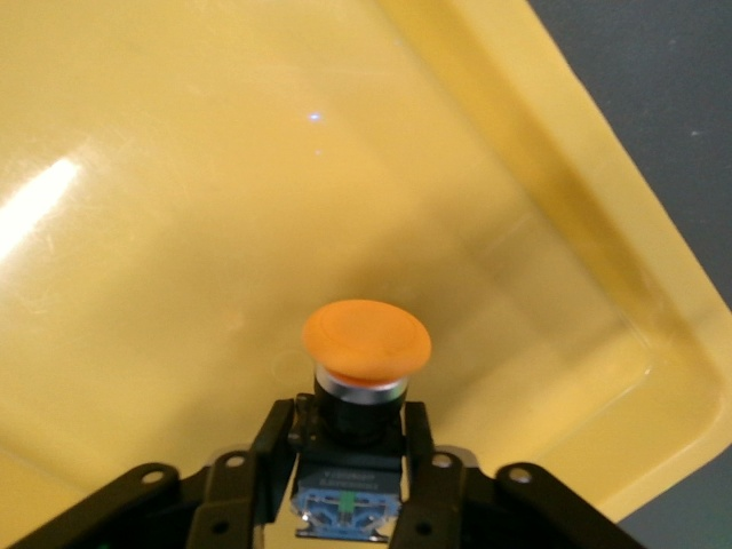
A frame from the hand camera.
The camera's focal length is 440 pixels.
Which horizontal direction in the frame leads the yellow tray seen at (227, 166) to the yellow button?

right

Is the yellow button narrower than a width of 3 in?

yep

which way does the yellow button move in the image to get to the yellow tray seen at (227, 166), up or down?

up

